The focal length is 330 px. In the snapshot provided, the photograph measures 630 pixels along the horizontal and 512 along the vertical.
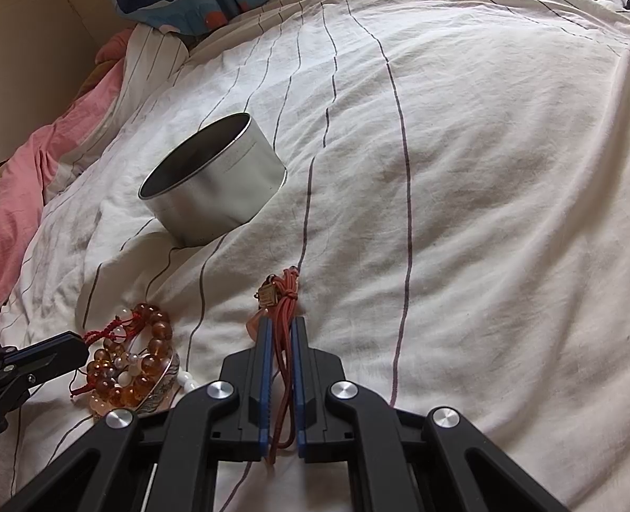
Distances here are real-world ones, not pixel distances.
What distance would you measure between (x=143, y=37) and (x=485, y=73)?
2.784 ft

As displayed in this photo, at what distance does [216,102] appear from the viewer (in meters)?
0.39

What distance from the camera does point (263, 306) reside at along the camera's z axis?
0.459 feet

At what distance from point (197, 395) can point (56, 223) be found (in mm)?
420

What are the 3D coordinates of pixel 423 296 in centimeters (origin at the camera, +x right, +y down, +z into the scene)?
(4.3, 1.6, 12.3)

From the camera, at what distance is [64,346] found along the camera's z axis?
13.2 cm

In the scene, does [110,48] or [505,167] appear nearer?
[505,167]

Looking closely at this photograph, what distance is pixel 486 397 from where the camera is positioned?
0.283 feet

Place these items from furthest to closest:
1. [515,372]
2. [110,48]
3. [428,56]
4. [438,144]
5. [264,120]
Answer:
[110,48] → [264,120] → [428,56] → [438,144] → [515,372]

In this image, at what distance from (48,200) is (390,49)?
24.06 inches

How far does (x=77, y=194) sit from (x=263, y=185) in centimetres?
35.7

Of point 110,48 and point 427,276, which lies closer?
point 427,276

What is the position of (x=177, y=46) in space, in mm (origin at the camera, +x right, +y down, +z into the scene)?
(-357, -570, 688)

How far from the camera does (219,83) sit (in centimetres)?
46.6

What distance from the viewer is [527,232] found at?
112 mm

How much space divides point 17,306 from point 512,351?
1.566 ft

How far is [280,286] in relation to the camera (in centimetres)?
14.0

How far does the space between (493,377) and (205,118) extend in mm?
380

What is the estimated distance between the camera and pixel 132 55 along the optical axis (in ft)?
1.92

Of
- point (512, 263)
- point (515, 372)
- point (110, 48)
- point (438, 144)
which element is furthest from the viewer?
point (110, 48)

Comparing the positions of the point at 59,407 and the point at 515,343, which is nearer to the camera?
the point at 515,343

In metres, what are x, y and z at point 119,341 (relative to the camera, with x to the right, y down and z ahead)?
(-0.122, 0.055, 0.173)

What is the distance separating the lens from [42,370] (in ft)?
0.38
